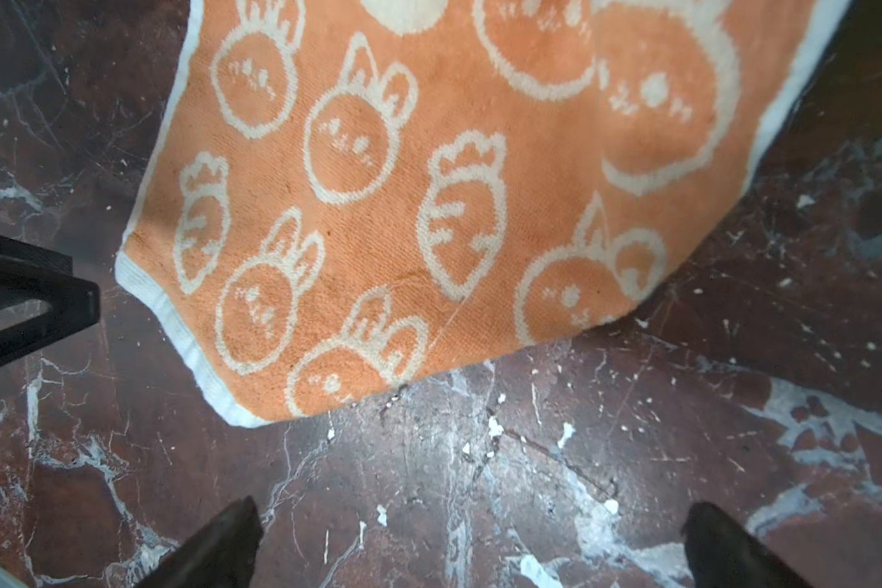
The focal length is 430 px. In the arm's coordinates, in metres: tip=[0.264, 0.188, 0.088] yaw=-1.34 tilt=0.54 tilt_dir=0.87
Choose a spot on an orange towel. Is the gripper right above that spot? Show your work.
Orange towel: at (483, 95)
Spot straight below the gripper: (528, 403)
Error right in the picture ≈ -0.015 m
Error up in the picture ≈ 0.109 m
Picture right, in the arm's axes = (cos(yaw), sin(yaw)) = (cos(-1.34), sin(-1.34)) = (0.229, -0.973)
Picture up, in the arm's axes = (-sin(yaw), cos(yaw)) = (0.973, 0.229)
Move = error right × picture right + error up × picture up = -0.015 × (0.229, -0.973) + 0.109 × (0.973, 0.229) = (0.103, 0.040) m
Goal = tip + move = (0.264, 0.188) + (0.103, 0.040) = (0.367, 0.228) m
Distance to move = √(0.103² + 0.040²) = 0.110 m
Lined up (within 0.02 m)? 0.110 ≥ 0.02, so no
